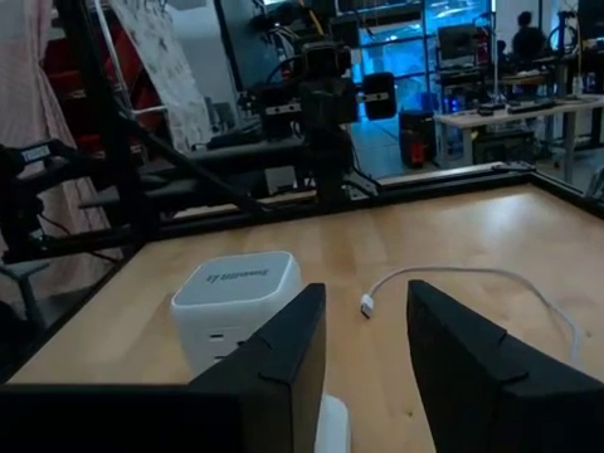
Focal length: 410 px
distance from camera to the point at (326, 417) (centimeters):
25.5
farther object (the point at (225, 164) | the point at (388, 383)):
point at (225, 164)
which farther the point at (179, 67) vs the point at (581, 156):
point at (581, 156)
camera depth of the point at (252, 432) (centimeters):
3.8
